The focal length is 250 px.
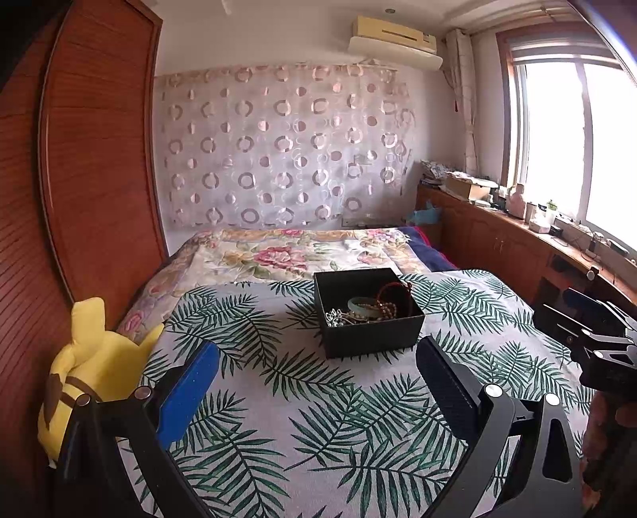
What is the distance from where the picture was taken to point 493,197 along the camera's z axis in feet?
4.968

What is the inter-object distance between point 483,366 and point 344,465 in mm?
231

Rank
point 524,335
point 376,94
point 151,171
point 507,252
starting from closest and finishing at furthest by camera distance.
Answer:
point 524,335, point 151,171, point 507,252, point 376,94

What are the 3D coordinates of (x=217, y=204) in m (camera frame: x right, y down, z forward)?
(-0.901, -0.600, 2.010)

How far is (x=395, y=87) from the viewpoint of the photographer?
1694 millimetres

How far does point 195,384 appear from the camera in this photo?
0.084 m

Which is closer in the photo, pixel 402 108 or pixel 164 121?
pixel 164 121

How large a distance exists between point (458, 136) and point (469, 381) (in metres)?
2.504

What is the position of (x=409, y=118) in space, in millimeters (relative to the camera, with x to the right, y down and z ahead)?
(852, -1419, 1849)

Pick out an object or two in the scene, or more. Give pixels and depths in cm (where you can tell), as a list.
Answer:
- red bead bracelet (394,291)
- yellow plush toy (86,373)
- floral blanket (287,253): 127.4 cm
- pale green bangle (360,305)

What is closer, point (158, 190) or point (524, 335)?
point (524, 335)

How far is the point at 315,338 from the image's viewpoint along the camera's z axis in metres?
0.335

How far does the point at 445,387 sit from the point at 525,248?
60.16 inches

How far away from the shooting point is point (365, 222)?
226.9 cm

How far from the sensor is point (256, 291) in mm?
435

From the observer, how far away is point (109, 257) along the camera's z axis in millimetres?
694

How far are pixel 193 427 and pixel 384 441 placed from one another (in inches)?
7.97

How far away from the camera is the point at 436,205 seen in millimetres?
1934
